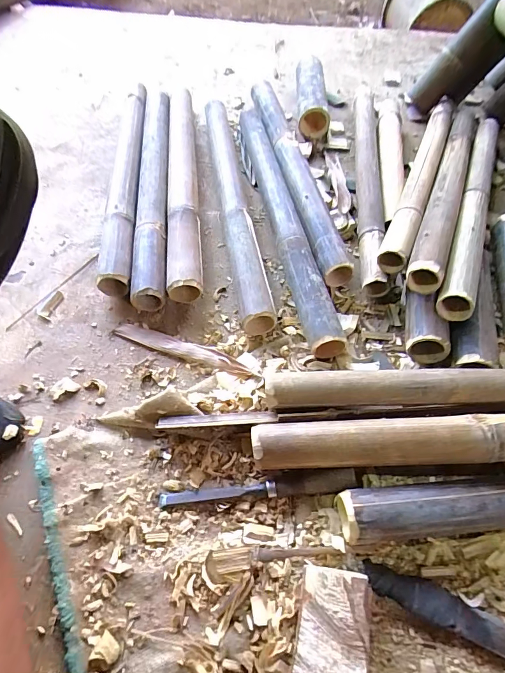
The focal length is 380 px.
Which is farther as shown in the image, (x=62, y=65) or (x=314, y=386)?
(x=62, y=65)

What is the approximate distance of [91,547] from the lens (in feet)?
1.452

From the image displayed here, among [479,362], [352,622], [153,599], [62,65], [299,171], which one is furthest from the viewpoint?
[62,65]

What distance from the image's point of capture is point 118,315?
2.049 ft

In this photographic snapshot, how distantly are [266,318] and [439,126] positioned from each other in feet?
2.011

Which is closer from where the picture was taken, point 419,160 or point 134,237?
point 134,237

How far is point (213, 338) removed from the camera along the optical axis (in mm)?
599

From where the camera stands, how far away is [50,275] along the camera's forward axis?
0.658 metres

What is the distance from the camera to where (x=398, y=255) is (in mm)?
567

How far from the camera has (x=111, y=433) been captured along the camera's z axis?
0.513 meters

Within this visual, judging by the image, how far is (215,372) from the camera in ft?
1.837

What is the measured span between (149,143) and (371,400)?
0.667 m

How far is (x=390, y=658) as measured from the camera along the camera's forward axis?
0.397 m

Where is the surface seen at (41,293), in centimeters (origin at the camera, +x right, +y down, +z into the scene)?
(-35.3, -7.2, 62.8)

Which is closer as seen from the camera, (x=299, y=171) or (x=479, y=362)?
(x=479, y=362)

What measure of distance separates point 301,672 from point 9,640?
0.901 ft

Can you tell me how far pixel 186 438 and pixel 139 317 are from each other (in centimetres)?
22.5

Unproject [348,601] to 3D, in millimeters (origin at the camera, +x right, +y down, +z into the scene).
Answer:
(94, 259, 367)

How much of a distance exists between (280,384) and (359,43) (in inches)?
49.77

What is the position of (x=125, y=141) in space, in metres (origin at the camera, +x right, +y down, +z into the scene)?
(-0.270, -0.415, 0.800)

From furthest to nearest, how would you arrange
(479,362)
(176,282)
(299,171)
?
(299,171), (176,282), (479,362)

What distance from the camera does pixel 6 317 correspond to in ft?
2.004

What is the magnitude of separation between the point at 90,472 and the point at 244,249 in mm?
398
